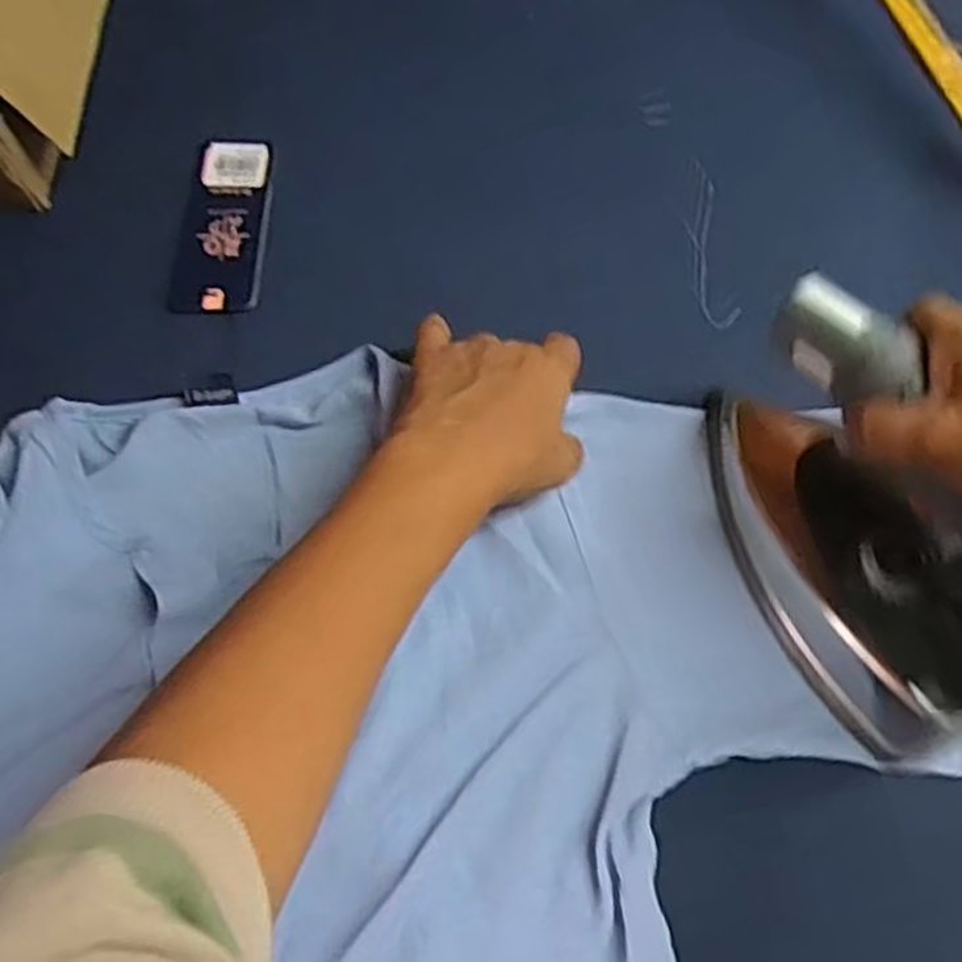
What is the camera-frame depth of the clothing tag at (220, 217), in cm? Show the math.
Edge pixels: (236, 140), (210, 315)
Real span parallel to the image plane: about 10.1 cm
Span in pixels = sqrt((236 - 210)^2 + (315 - 140)^2) = 177 px
Focal length: about 910 px
Distance = focal length * real span / span in pixels = 910 * 10.1 / 177 = 51.9 cm
